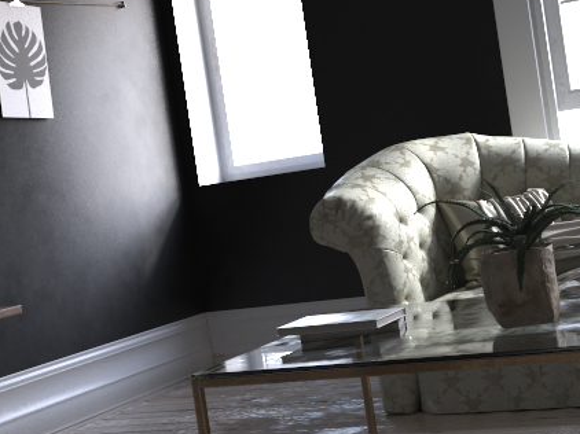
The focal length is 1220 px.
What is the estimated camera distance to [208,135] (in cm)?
743

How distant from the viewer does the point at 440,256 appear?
5.46 metres

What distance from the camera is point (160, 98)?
7.15 m

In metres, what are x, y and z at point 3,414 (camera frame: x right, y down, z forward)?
(-1.30, 0.90, 5.57)

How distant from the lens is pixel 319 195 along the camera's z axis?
6.93 metres

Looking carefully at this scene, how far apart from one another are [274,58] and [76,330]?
2.17 meters

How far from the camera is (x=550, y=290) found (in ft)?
10.1

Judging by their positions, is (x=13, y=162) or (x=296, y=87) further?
(x=296, y=87)

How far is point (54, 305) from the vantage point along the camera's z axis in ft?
19.8

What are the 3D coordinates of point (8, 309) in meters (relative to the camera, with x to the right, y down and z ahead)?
(-1.03, 0.34, 4.47)

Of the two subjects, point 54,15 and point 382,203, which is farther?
point 54,15

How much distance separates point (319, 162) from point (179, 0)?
1.29 m

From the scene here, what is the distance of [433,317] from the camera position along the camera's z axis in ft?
11.6

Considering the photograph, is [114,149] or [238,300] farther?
[238,300]

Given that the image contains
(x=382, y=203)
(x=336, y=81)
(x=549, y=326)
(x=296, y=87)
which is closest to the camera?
(x=549, y=326)

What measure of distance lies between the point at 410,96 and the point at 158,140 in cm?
150

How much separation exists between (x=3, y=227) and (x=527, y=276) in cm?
332

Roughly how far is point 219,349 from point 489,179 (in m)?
2.28

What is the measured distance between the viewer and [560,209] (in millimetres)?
3153

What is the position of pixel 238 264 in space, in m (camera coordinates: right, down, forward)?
(-0.30, 0.28, 7.19)

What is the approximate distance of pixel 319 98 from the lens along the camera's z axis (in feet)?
22.6

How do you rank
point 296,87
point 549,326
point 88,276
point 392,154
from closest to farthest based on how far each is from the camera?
point 549,326, point 392,154, point 88,276, point 296,87

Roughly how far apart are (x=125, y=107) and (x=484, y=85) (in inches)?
78.1
